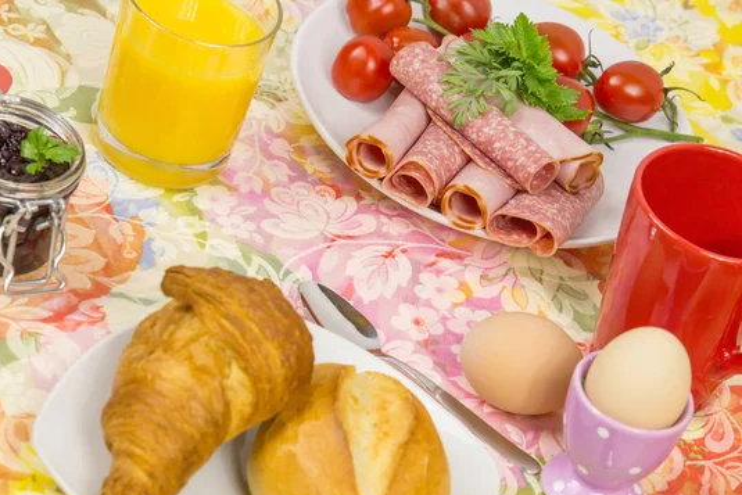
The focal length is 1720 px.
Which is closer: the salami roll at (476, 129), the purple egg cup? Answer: The purple egg cup
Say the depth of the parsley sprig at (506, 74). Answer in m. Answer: Around 0.923 meters
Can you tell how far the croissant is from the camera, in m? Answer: Around 0.691 meters
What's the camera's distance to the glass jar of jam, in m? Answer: Around 0.751 meters
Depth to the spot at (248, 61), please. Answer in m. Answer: Around 0.852 meters
